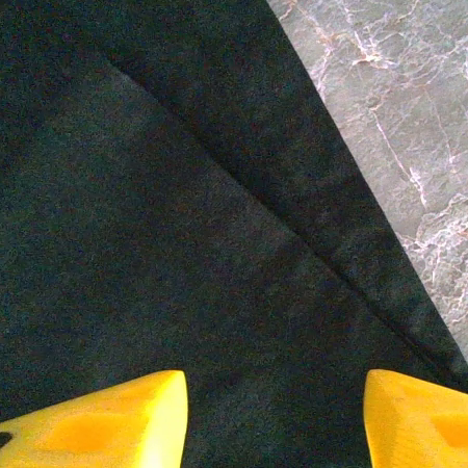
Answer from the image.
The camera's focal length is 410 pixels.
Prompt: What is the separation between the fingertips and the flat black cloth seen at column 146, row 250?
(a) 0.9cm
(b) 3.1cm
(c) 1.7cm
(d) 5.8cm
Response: (d) 5.8cm

